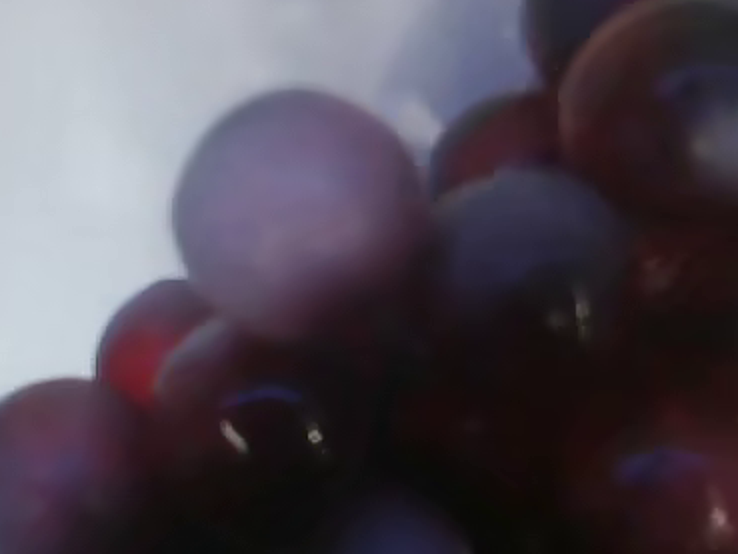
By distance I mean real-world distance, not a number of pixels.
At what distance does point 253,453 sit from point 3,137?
119mm

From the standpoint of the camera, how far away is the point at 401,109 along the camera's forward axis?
0.603 ft

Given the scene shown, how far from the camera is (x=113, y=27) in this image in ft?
0.578

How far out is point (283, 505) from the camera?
0.087 m

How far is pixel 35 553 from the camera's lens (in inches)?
3.31

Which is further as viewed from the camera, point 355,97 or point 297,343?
point 355,97

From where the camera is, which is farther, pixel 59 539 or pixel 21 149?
pixel 21 149

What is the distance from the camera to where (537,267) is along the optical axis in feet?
0.300

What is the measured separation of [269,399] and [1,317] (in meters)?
0.121

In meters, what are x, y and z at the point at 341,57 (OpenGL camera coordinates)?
(-0.005, 0.040, -0.180)

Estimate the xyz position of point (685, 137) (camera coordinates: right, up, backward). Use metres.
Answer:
(0.030, 0.013, -0.097)

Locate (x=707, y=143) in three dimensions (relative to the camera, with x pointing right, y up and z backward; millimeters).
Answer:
(32, 13, -97)

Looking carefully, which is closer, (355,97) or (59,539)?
(59,539)

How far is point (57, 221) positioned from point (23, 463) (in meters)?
0.108

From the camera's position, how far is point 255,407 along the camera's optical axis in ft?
0.283

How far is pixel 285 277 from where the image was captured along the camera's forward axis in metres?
0.084

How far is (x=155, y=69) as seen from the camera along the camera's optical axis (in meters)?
0.179

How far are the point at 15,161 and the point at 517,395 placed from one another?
0.124 metres

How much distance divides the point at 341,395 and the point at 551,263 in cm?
2.3

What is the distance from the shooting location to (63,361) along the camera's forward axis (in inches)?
7.59
